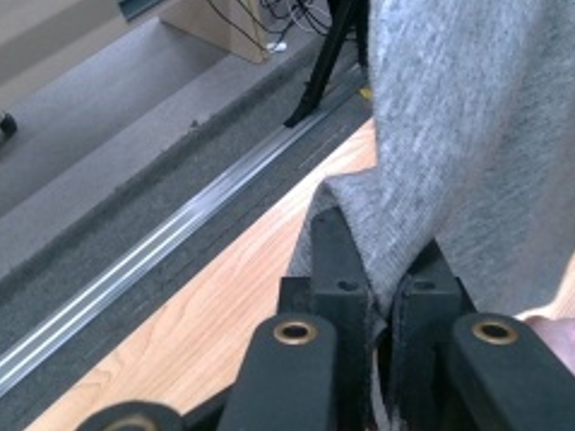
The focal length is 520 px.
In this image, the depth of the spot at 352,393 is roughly 8.0 centimetres.
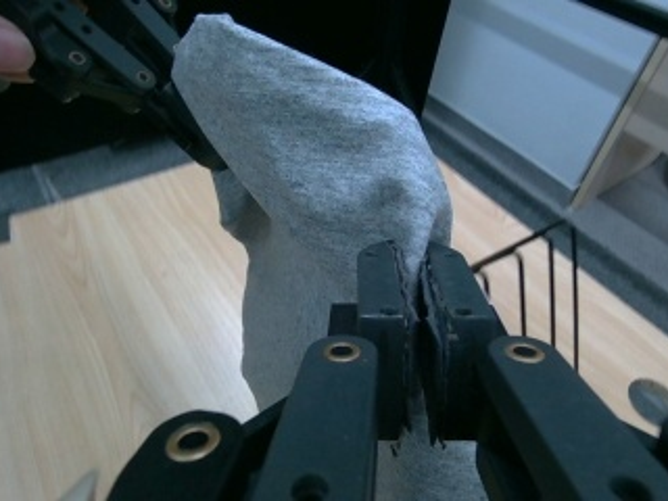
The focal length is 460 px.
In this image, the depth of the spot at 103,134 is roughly 152.8 centimetres.
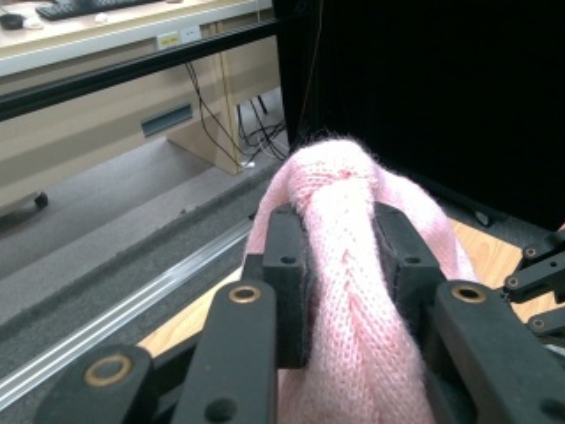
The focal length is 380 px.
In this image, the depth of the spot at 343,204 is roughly 9.3 centimetres.
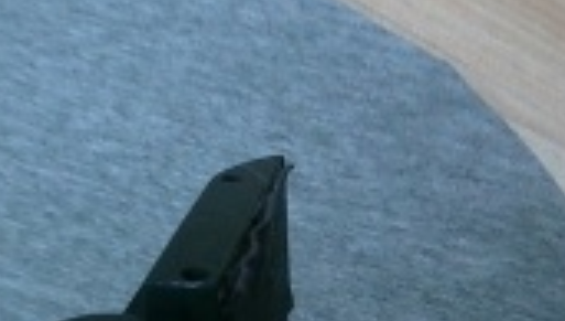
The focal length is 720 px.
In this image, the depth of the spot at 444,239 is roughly 12.4 centimetres.
